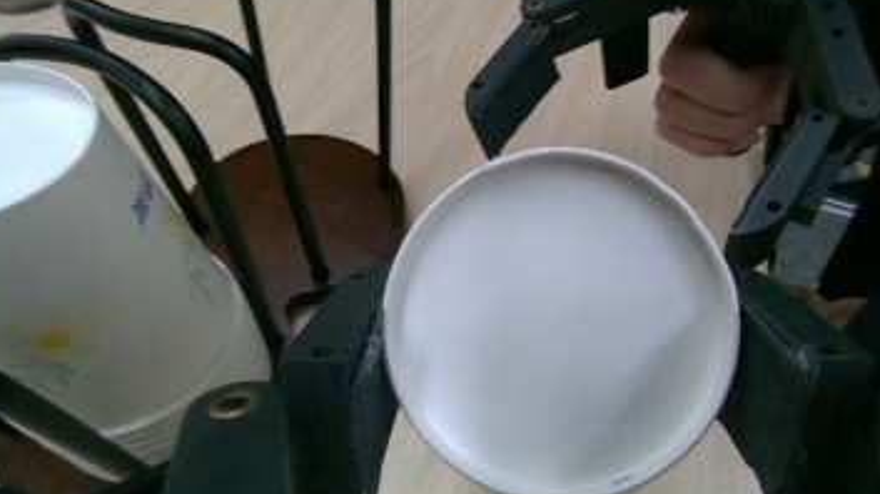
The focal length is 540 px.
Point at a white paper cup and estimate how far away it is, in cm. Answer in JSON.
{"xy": [562, 325], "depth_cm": 8.4}
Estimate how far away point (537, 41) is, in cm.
16.2
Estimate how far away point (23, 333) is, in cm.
12.0
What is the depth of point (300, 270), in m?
0.249
